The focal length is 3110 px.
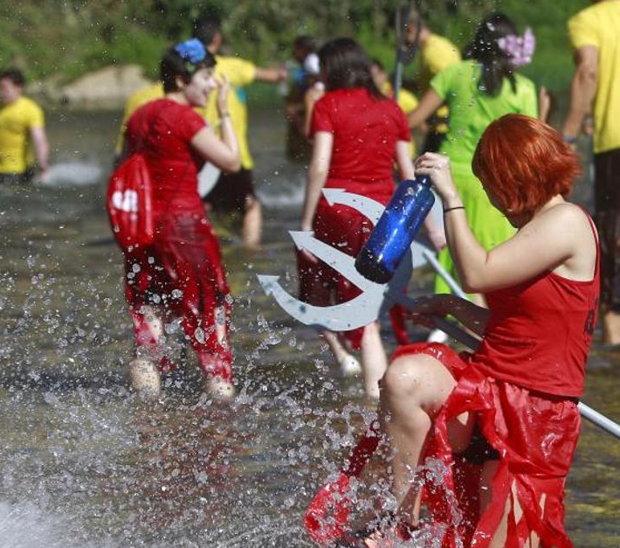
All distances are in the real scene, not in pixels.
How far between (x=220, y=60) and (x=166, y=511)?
11.1 m

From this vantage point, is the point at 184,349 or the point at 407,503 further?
the point at 184,349

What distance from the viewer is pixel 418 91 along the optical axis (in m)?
19.8

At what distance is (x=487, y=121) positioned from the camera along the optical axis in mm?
14980

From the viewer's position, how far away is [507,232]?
14.5 meters

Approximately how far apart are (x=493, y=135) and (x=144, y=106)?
588 cm

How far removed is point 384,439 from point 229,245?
1498 cm

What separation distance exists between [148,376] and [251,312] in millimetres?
3966

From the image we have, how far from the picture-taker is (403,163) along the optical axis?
1441 centimetres

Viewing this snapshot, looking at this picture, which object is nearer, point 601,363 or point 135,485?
point 135,485

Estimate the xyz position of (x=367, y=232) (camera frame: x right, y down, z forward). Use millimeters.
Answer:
(250, -183, 13590)

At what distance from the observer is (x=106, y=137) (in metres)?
42.6

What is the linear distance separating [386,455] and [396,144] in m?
5.93

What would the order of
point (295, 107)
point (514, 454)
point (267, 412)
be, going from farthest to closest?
point (295, 107) > point (267, 412) > point (514, 454)

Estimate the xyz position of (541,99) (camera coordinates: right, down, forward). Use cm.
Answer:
(122, -92, 1640)

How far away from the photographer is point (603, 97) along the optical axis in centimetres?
1622

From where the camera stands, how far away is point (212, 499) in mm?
11076

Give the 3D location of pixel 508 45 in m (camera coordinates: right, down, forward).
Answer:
(0.95, -1.09, 14.84)

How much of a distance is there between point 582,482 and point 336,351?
3.45 metres

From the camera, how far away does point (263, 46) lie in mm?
57601

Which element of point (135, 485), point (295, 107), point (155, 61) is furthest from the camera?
point (155, 61)

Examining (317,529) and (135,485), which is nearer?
(317,529)

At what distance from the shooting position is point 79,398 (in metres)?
13.5
